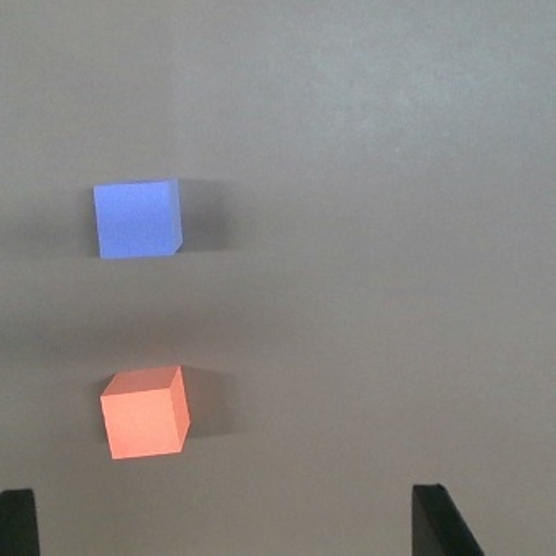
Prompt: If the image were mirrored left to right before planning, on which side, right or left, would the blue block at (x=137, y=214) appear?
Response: Right

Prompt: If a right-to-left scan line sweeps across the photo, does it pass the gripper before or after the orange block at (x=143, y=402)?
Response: Before

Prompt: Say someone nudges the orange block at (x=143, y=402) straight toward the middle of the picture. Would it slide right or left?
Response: Right

